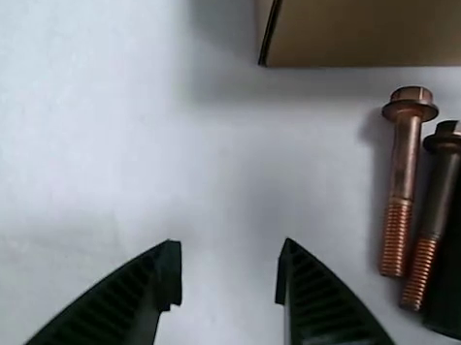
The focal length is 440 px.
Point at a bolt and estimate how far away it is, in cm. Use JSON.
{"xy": [410, 109], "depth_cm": 17.5}
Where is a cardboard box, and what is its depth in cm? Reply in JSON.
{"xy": [328, 12], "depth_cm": 15.9}
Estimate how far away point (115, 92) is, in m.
0.193
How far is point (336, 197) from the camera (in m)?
0.179
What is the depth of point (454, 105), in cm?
19.2
